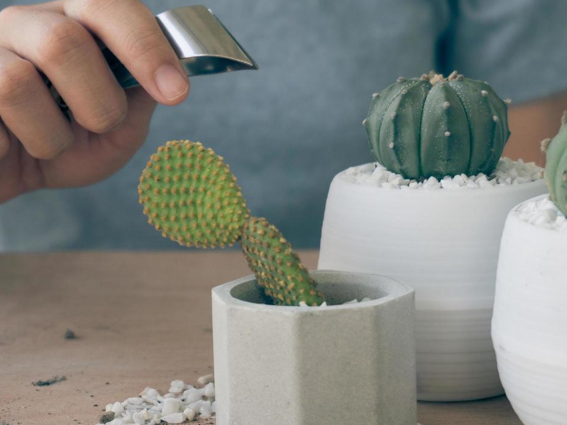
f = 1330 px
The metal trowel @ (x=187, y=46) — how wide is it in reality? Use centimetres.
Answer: Probably around 3.1 centimetres.
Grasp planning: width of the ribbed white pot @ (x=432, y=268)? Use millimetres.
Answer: Roughly 91 millimetres.
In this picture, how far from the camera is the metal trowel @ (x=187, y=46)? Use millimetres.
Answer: Looks like 575 millimetres.
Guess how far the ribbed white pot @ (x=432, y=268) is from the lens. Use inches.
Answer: Looks like 20.1 inches.
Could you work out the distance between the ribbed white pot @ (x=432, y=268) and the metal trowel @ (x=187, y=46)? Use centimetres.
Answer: Roughly 15.0 centimetres.
